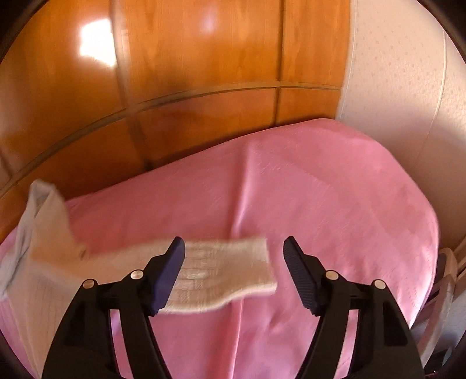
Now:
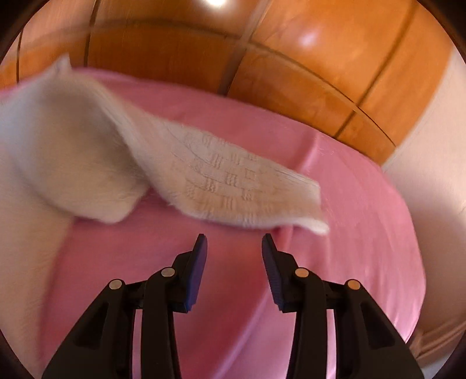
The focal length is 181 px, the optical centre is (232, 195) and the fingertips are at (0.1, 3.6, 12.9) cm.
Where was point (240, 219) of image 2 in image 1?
[194, 308]
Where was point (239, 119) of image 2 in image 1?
[169, 195]
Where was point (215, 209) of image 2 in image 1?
[174, 305]
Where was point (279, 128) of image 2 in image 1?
[207, 176]
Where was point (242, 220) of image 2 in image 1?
[196, 309]
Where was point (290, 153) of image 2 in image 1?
[224, 207]
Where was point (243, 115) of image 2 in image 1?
[171, 186]
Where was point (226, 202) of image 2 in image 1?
[182, 296]
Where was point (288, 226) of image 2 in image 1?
[238, 298]
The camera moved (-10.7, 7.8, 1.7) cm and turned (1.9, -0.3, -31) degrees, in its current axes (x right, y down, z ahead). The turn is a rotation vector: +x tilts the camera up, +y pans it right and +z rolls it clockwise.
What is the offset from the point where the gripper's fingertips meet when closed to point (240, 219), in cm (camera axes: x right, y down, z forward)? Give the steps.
Same point in image 1: (194, 308)
Lens distortion: too large to triangulate
Depth ≈ 15.7 cm
Right of the camera = (x - centre x) · depth / focal length = (240 - 232) · 15.7 / 181 = 0.7 cm
Down from the camera = (y - centre y) · depth / focal length = (219 - 195) · 15.7 / 181 = 2.1 cm
Offset = (right, down, depth) - fingertips = (0.7, 2.1, 15.7) - (0.1, 3.6, 12.9) = (0.6, -1.5, 2.8) cm
Between the fingers? no
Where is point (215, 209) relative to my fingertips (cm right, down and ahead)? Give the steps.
Same point in image 1: (174, 305)
Lens distortion: too large to triangulate
Depth ≈ 15.5 cm
Right of the camera = (x - centre x) · depth / focal length = (215 - 232) · 15.5 / 181 = -1.5 cm
Down from the camera = (y - centre y) · depth / focal length = (209 - 195) · 15.5 / 181 = 1.2 cm
Offset = (right, down, depth) - fingertips = (-1.5, 1.2, 15.5) - (0.1, 3.6, 12.9) = (-1.6, -2.4, 2.6) cm
Between the fingers? no
